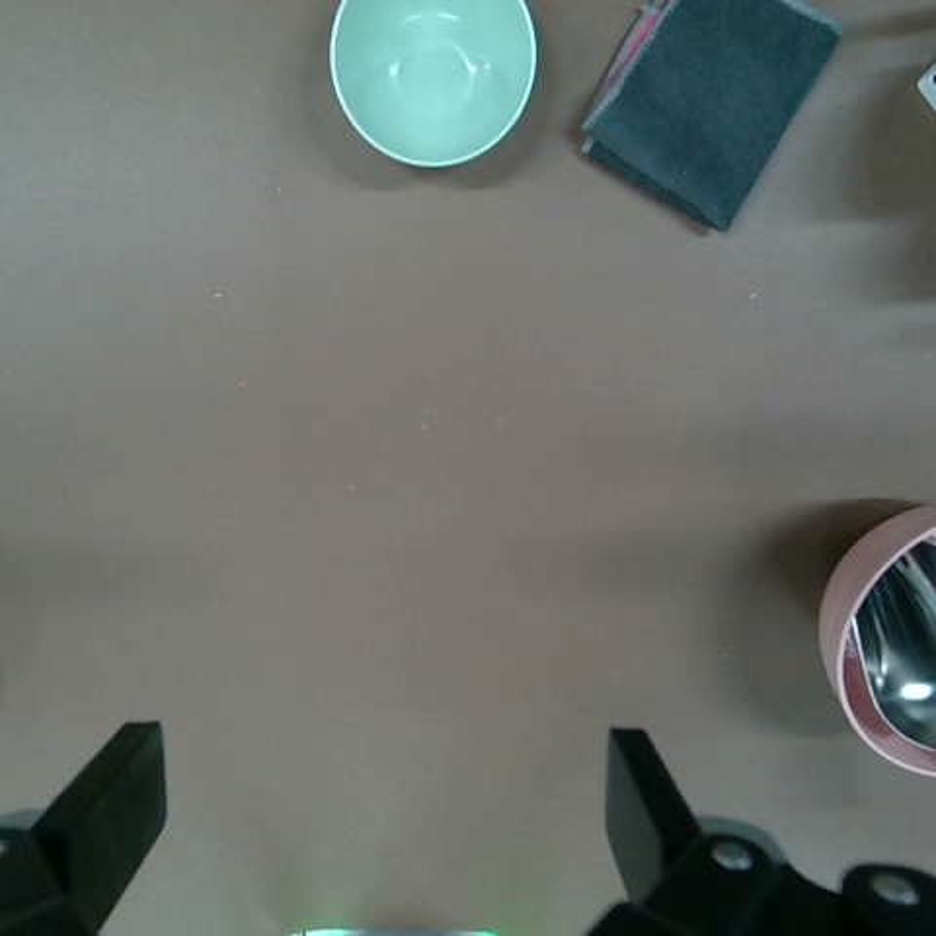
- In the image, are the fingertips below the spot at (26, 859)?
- no
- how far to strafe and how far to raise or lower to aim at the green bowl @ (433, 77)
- 0.009 meters to the right / 0.268 meters up
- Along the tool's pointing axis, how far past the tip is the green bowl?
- 0.336 meters
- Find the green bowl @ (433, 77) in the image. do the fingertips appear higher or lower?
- lower
